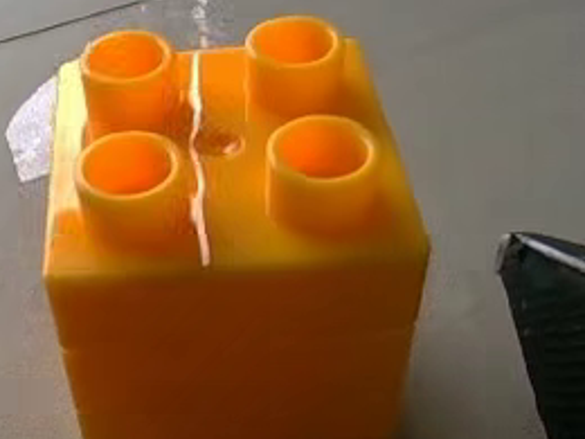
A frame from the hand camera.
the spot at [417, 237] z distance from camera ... 8 cm
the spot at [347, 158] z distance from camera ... 8 cm
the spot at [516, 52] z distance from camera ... 16 cm
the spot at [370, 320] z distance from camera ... 8 cm
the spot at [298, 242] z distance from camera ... 8 cm
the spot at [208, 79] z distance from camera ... 10 cm
